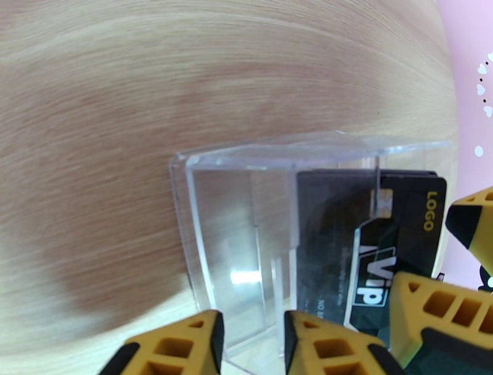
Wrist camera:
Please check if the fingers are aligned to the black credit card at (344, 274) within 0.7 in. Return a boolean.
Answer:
False
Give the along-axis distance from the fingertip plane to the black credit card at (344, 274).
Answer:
Estimated 1.4 cm.
